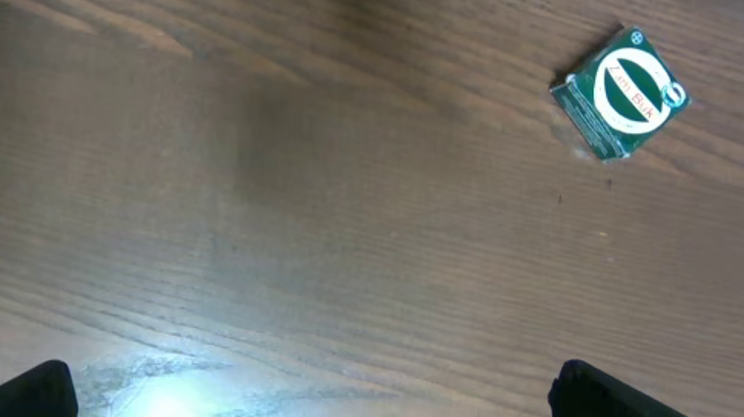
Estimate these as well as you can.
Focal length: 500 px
Should you shift left or right to be lined up with the teal packet located at (x=620, y=97)?
=> From the hand's current position, the teal packet located at (x=620, y=97) is to the right.
Measured only along the gripper's pointing direction, how far away from the fingertips is the teal packet located at (x=620, y=97)?
=> For the fingertips to be even with the teal packet located at (x=620, y=97), the arm must advance 24.9 centimeters.
